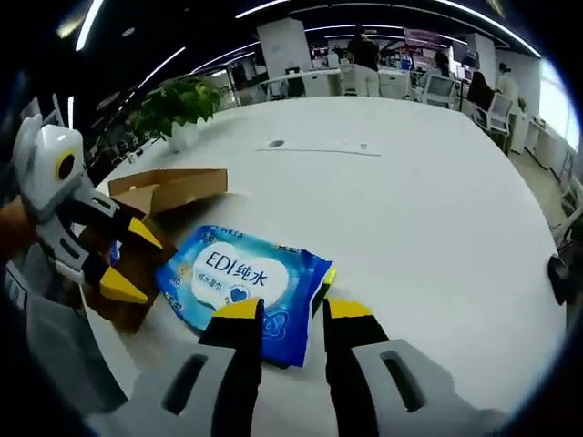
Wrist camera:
The depth of the spot at x=255, y=167 exceeds that of the spot at x=223, y=245 by 18.8 cm.
The spot at x=342, y=131 is at a depth of 45.0 cm.
The camera sees the spot at x=276, y=96 at a depth of 385.0 cm.
Of the spot at x=258, y=181 and the spot at x=443, y=299, the one in front from the camera's view is the spot at x=443, y=299.
